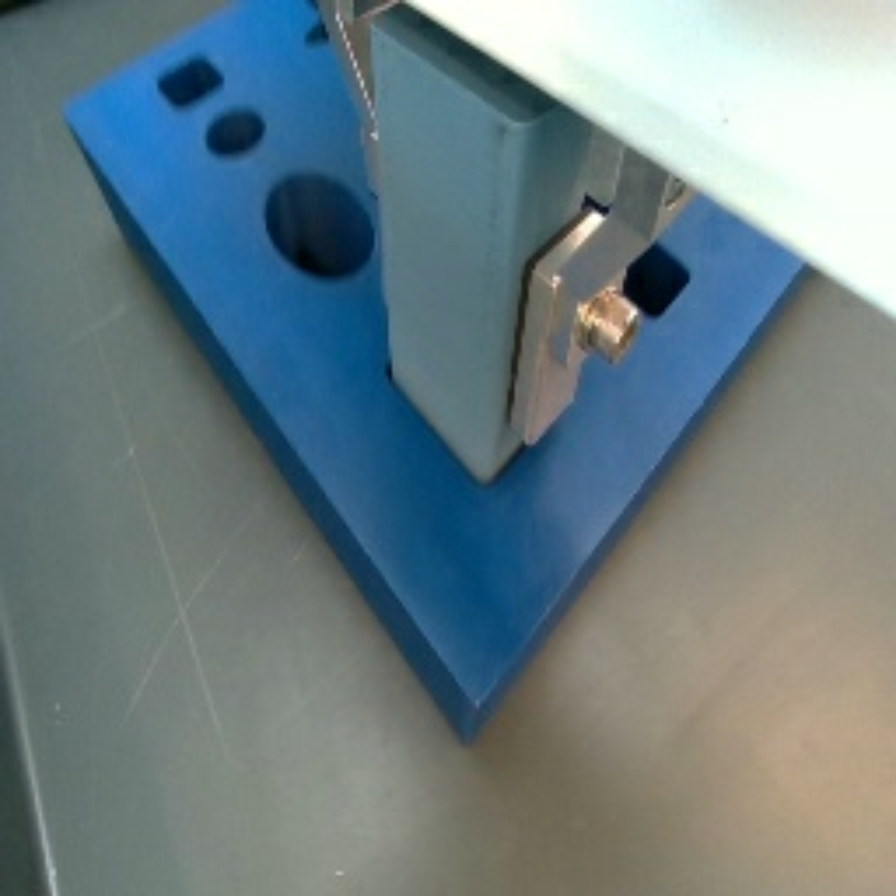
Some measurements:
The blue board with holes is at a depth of 21.6 centimeters.
